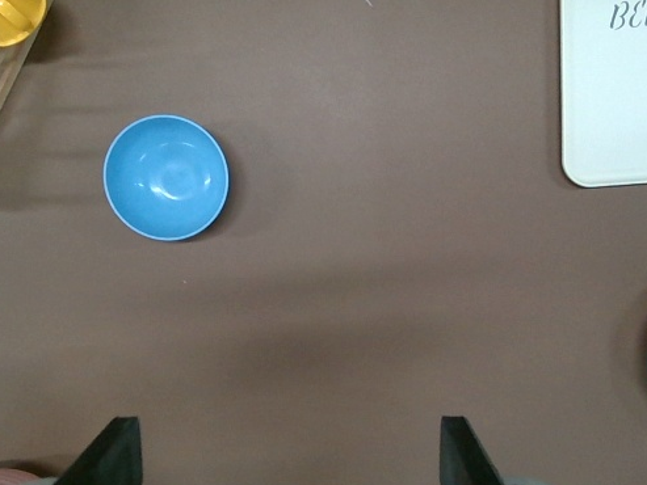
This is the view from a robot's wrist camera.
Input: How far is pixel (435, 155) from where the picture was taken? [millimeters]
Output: It's about 591 millimeters away.
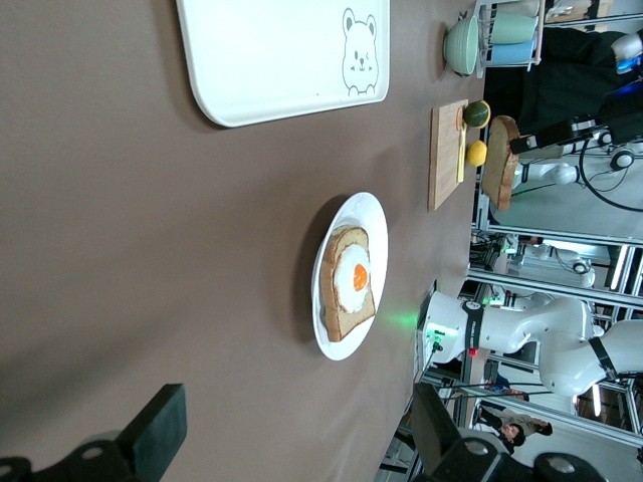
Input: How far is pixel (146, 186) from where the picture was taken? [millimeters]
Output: It's about 260 millimeters away.
